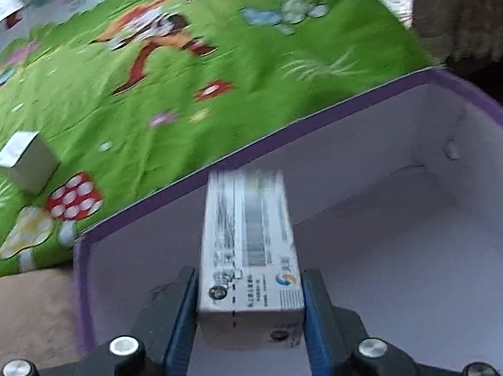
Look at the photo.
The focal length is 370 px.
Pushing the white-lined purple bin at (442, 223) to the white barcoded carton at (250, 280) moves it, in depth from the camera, closer
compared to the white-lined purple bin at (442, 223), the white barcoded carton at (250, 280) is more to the left in this shot.
